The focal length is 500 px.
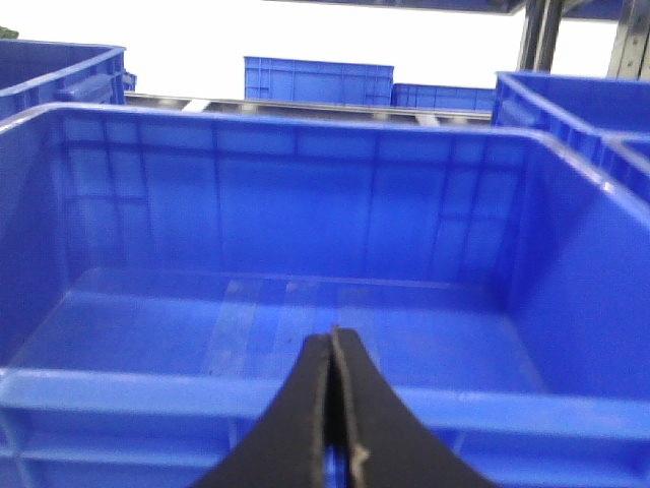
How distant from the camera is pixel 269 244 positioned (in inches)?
18.17

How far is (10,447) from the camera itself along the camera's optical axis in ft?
0.514

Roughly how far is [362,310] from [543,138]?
207 millimetres

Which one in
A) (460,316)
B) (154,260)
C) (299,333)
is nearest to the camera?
(299,333)

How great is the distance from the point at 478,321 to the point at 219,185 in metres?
0.255

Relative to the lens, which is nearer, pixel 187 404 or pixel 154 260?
pixel 187 404

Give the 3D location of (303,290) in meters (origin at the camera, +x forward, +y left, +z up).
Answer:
(0.462, 0.024, -0.053)

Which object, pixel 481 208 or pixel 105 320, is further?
pixel 481 208

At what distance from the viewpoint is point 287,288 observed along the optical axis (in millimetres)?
462

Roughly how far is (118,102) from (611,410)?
66.9cm

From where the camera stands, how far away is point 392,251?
463mm

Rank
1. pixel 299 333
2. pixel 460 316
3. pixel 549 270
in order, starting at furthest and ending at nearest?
1. pixel 460 316
2. pixel 299 333
3. pixel 549 270

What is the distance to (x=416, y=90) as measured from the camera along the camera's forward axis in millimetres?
1543

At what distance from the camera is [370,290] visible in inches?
18.40

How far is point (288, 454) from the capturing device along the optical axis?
6.9cm

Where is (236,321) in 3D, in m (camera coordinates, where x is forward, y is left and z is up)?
(0.419, 0.078, -0.074)

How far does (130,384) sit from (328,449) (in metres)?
0.082

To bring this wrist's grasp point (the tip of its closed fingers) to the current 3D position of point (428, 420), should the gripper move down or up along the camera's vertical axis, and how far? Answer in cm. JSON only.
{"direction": "down", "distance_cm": 2.2}

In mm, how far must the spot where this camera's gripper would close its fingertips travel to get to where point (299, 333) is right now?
297

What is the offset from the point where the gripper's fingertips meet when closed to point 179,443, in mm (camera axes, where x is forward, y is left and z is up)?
(40, 48, -34)

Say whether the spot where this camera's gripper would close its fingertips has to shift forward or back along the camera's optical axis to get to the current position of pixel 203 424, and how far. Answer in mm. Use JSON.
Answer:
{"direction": "forward", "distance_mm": 35}

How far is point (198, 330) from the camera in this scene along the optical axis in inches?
16.00

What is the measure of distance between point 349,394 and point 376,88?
128.0cm

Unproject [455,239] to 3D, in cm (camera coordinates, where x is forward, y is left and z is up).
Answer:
(45.7, -11.6, -0.5)

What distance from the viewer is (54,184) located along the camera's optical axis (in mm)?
413

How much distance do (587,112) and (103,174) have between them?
0.632 meters

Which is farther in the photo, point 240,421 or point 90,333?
point 90,333
